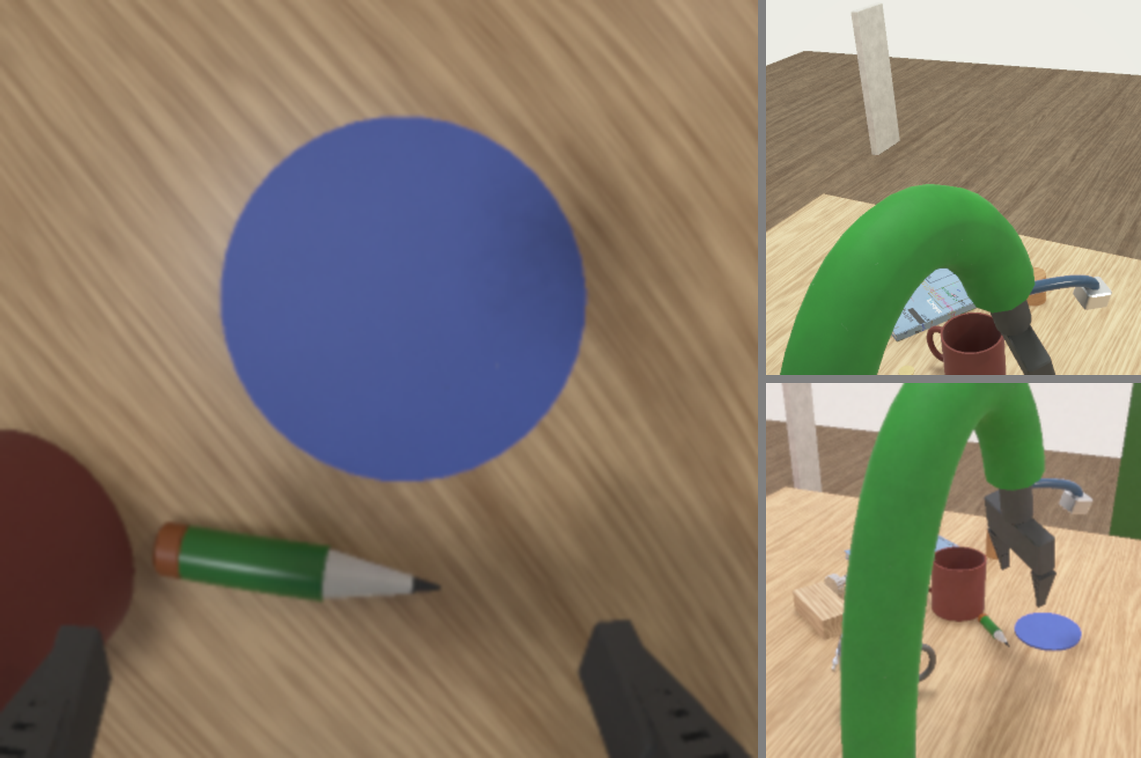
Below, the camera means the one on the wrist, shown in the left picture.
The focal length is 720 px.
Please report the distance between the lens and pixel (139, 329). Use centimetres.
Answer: 21.0 cm or so.
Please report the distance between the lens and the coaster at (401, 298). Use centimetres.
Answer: 19.9 cm or so.
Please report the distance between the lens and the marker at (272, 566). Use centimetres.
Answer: 20.3 cm or so.
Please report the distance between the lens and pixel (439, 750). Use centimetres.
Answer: 23.1 cm or so.
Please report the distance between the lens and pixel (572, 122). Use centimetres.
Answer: 19.1 cm or so.
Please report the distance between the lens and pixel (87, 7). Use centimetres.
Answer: 19.2 cm or so.
